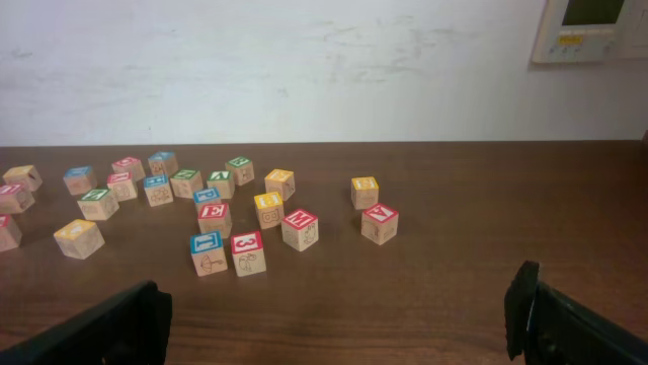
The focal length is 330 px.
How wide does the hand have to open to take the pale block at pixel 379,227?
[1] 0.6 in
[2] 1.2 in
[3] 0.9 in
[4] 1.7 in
[4] 1.7 in
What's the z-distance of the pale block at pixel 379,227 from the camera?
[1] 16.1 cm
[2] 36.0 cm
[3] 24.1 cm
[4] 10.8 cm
[2] 36.0 cm
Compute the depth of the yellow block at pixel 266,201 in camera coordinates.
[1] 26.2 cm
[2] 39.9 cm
[2] 39.9 cm
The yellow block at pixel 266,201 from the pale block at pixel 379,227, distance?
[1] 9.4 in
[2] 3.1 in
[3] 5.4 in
[3] 5.4 in
